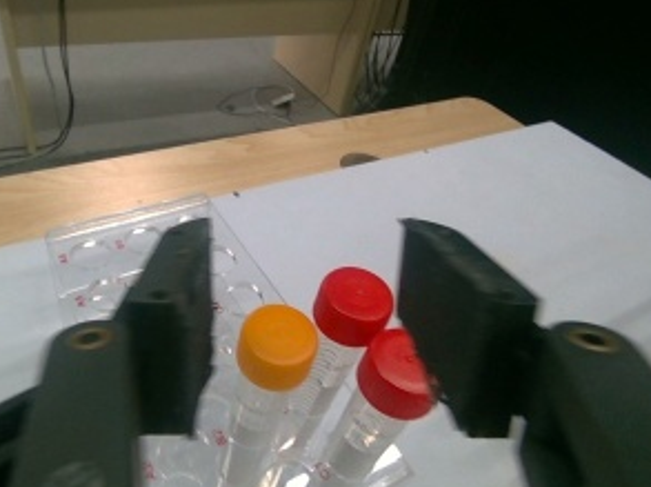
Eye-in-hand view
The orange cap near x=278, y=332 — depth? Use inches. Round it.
5 in
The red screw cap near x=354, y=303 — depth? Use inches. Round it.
5 in
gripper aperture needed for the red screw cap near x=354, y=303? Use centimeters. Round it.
2 cm
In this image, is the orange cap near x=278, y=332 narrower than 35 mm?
yes
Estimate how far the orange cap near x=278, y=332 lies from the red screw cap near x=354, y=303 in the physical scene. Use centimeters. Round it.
2 cm
